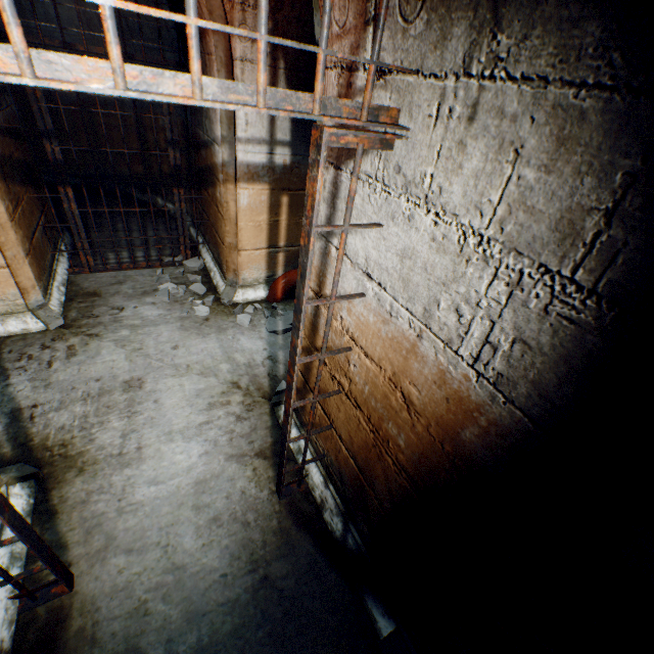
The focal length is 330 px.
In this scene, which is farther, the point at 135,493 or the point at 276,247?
the point at 276,247

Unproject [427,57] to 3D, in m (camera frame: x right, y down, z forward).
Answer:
(0.27, -0.73, 0.89)

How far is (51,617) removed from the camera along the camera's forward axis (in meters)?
1.56

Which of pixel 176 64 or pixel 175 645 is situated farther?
pixel 176 64

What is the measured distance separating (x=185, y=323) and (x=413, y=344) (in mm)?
2889

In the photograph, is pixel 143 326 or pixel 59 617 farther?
pixel 143 326

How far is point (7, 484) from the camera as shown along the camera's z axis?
185cm

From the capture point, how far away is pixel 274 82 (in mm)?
2834

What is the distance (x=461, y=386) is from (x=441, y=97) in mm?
828

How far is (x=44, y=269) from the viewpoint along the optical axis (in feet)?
10.8

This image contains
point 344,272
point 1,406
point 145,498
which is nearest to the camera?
point 344,272

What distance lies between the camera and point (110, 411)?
97.8 inches

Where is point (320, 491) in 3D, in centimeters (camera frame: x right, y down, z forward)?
(-4, 107, 214)

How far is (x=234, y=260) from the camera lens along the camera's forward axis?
366 cm

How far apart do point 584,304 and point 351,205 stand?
712mm

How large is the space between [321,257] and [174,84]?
101 centimetres

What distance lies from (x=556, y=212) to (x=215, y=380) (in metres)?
2.72

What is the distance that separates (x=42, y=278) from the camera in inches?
124

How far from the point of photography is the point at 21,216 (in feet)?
9.64

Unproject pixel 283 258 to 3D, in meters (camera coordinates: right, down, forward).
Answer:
(-0.52, -0.83, 3.92)

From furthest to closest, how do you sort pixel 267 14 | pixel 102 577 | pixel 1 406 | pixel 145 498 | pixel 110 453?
pixel 1 406, pixel 110 453, pixel 145 498, pixel 102 577, pixel 267 14

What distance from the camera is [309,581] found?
71.4 inches

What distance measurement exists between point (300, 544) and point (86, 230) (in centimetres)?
520
